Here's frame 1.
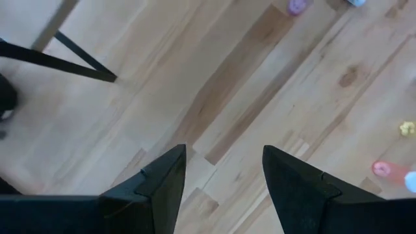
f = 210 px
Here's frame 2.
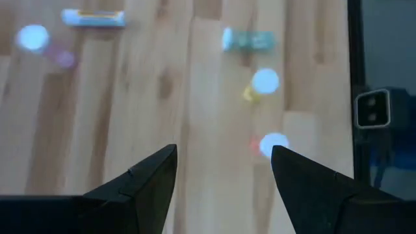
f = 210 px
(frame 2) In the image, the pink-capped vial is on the left.
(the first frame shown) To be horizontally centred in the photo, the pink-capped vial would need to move left.
